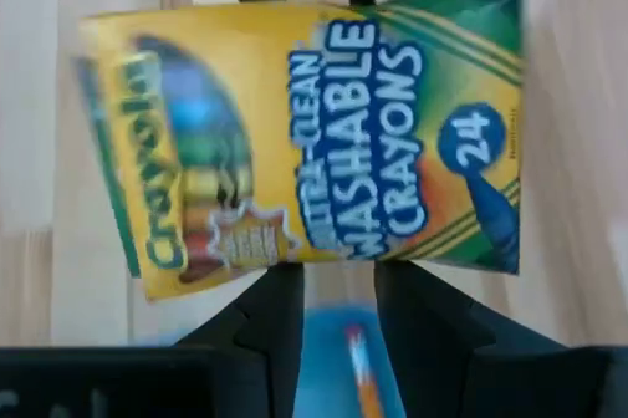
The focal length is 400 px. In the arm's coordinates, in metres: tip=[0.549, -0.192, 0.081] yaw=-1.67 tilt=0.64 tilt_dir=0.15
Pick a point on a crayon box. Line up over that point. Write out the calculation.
Crayon box: pixel (310, 144)
Where the gripper would land: (338, 268)
Offset right in the picture ≈ 0.000 m
Offset up in the picture ≈ 0.018 m
Picture right, in the arm's axes = (cos(yaw), sin(yaw)) = (cos(-1.67), sin(-1.67)) = (-0.099, -0.995)
Picture up, in the arm's axes = (-sin(yaw), cos(yaw)) = (0.995, -0.099)
Move = offset right × picture right + offset up × picture up = 0.000 × (-0.099, -0.995) + 0.018 × (0.995, -0.099) = (0.018, -0.002) m
Target = tip + move = (0.549, -0.192) + (0.018, -0.002) = (0.567, -0.194) m
Distance to move = √(0.018² + (-0.002)²) = 0.018 m
Already lined up (within 0.02 m)? 0.018 < 0.02, so yes
